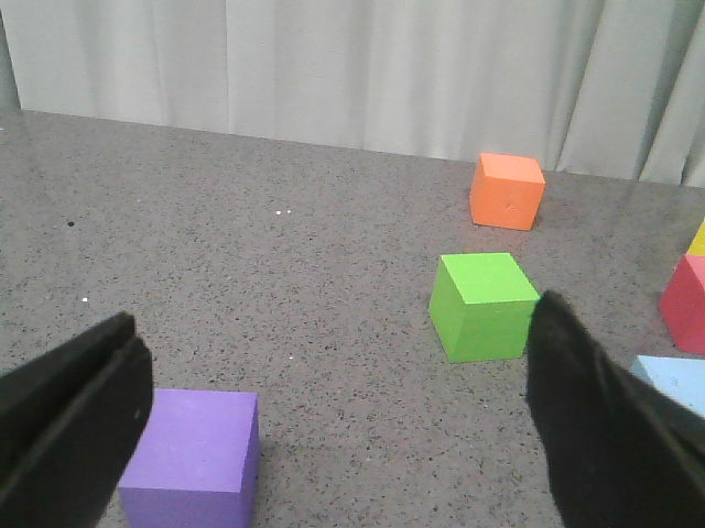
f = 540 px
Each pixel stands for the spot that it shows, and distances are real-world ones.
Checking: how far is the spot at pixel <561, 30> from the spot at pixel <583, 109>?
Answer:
0.100 meters.
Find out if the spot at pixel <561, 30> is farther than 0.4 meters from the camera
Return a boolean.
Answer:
True
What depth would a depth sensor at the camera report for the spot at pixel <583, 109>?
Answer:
0.667 meters.
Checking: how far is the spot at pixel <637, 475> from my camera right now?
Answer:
0.072 meters.
